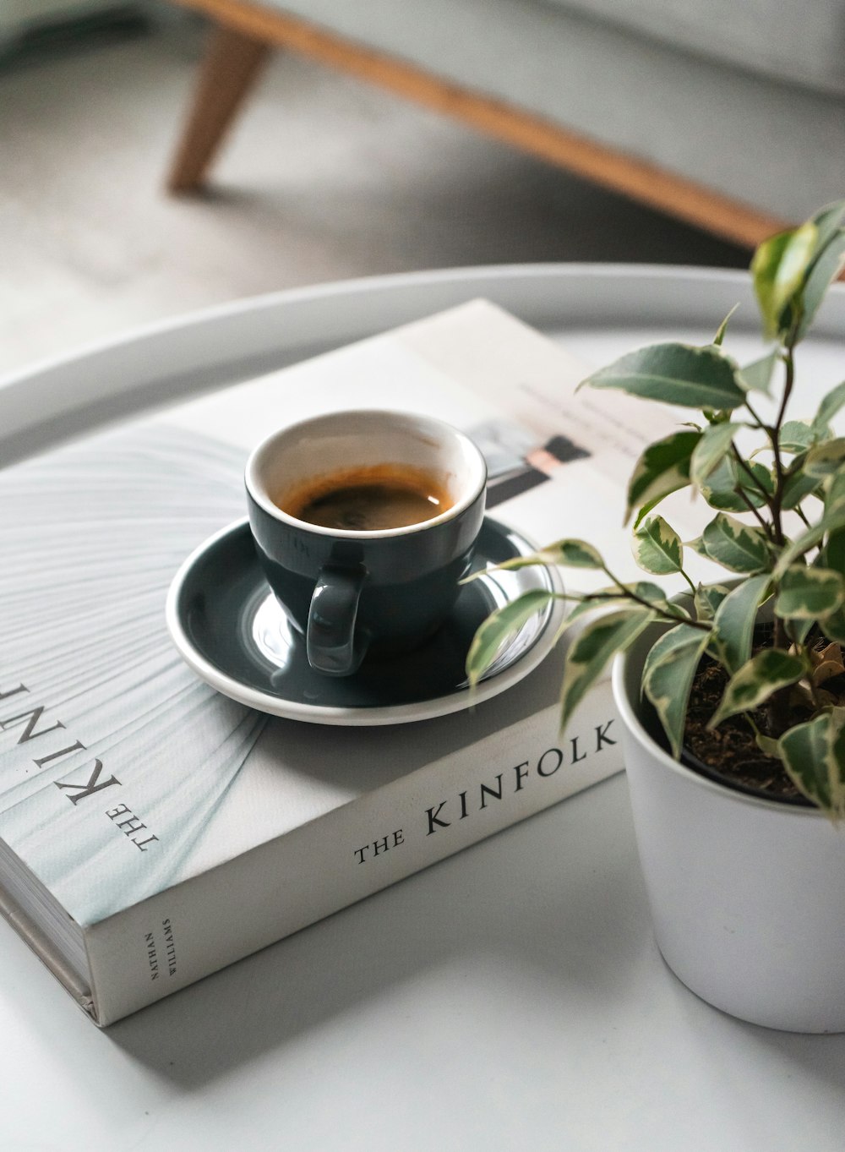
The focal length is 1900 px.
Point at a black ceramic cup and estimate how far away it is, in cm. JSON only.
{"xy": [365, 561], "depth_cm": 52.1}
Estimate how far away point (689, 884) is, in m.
0.466
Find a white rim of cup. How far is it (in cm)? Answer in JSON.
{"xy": [373, 532], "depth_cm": 51.7}
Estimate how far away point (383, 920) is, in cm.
52.2
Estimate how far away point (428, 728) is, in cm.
53.0
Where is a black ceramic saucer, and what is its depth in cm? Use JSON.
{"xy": [381, 688], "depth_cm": 53.7}
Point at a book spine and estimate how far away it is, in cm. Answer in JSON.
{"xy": [348, 856], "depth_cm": 51.4}
